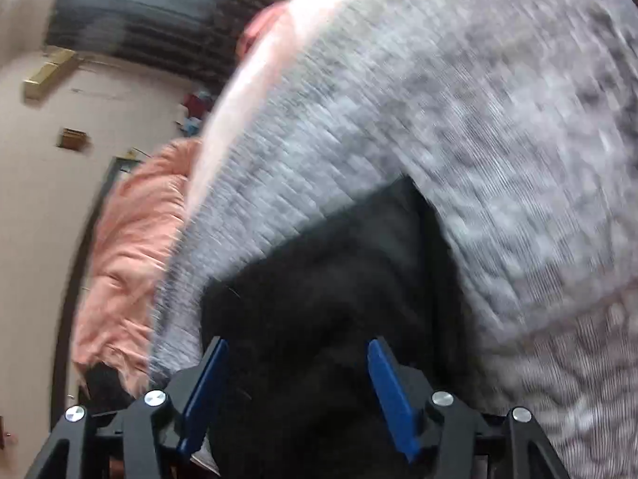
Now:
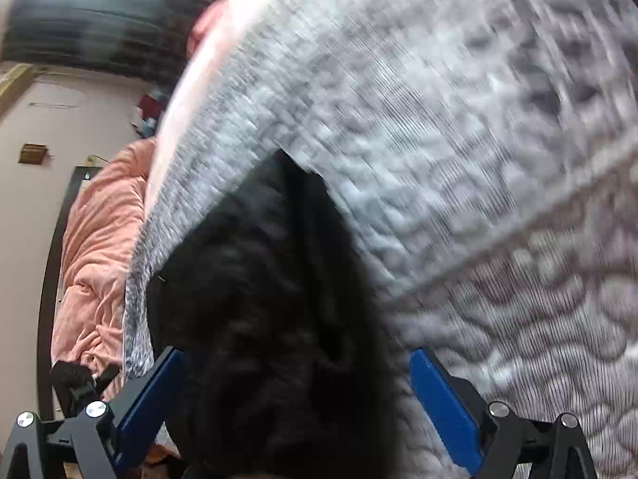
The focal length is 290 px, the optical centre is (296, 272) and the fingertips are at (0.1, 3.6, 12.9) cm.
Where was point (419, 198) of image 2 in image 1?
[534, 246]
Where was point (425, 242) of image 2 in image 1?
[537, 289]
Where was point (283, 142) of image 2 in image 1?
[374, 161]
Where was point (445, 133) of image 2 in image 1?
[561, 185]
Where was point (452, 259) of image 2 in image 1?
[560, 309]
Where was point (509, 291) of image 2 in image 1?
[602, 342]
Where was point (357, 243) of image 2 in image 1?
[463, 281]
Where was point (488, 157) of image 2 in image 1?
[600, 217]
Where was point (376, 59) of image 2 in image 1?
[484, 91]
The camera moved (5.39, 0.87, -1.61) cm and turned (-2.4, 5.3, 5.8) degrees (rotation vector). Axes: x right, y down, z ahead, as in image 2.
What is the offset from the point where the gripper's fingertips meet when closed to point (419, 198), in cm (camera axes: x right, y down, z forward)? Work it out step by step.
In image 1: (534, 246)
Lens distortion: too large to triangulate
Estimated depth ~ 15.6 cm
Right of the camera ~ 7.3 cm
Down from the camera ~ -4.4 cm
From the fingertips = (right, down, depth) - fingertips = (7.3, -4.4, 15.6) - (0.1, 3.6, 12.9) = (7.2, -8.0, 2.7) cm
Is that point where the fingertips would close? no
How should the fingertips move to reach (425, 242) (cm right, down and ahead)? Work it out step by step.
In image 1: (537, 289)
Lens distortion: too large to triangulate
Estimated depth ~ 15.3 cm
Right of the camera ~ 7.3 cm
Down from the camera ~ -1.7 cm
From the fingertips = (right, down, depth) - fingertips = (7.3, -1.7, 15.3) - (0.1, 3.6, 12.9) = (7.2, -5.3, 2.4) cm
Is that point where the fingertips would close? no
